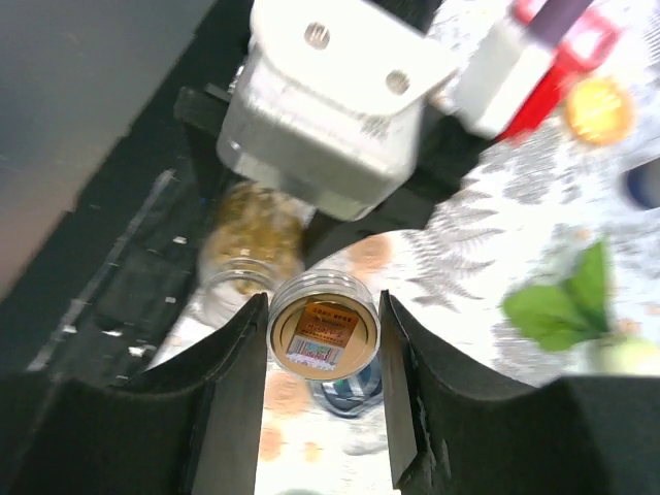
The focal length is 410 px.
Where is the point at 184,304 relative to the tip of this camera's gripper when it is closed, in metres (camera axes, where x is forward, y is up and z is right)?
(0.198, -0.026, -0.124)

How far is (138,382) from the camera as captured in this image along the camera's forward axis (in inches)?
2.90

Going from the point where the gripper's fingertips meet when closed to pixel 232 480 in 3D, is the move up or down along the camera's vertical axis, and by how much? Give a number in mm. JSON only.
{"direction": "down", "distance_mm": 32}

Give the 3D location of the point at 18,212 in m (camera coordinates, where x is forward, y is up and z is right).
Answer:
(0.337, 0.033, -0.263)

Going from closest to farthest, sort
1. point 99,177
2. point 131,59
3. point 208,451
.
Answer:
point 208,451 < point 99,177 < point 131,59

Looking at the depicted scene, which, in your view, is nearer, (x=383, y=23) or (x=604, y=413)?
(x=604, y=413)

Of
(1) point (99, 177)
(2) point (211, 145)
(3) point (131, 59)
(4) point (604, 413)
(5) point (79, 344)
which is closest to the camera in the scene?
(4) point (604, 413)

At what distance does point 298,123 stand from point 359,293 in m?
0.073

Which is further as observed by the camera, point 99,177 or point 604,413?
point 99,177

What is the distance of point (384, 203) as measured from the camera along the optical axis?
15.4cm

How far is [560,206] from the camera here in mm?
417

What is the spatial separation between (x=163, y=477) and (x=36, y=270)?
0.348 metres

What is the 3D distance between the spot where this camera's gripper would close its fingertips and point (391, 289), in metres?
0.233

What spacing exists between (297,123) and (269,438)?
316 millimetres

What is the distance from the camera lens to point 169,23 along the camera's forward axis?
0.388m

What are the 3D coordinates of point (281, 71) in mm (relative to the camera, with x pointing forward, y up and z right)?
(78, 35, -10)

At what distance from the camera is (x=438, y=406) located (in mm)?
72

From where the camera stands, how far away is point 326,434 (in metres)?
0.343

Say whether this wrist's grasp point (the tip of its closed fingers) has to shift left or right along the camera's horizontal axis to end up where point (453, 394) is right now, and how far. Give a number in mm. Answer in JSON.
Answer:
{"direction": "right", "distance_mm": 21}

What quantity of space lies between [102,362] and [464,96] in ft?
1.134

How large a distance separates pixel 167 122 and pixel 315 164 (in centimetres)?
33.1

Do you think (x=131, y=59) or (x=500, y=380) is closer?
(x=500, y=380)

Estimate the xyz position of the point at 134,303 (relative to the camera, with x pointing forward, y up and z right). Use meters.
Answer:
(0.341, -0.044, -0.166)

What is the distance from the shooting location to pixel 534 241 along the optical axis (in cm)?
40.5

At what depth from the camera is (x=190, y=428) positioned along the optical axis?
6.3 cm

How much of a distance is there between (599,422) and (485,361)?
1.221ft

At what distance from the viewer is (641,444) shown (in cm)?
3.1
